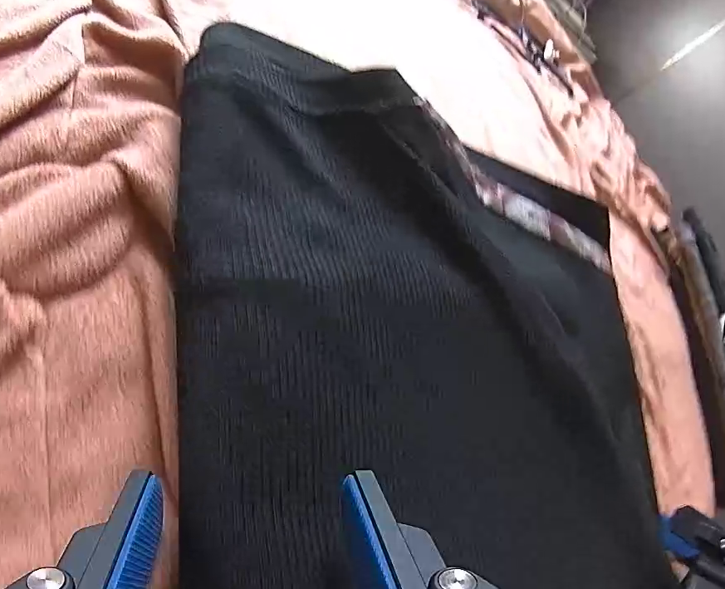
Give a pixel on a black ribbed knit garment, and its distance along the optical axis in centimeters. (395, 306), 15.3cm
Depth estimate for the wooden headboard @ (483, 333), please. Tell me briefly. I can't answer that: there isn't a wooden headboard in the photo.
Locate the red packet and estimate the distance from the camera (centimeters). This image doesn't seem to have a red packet in it.
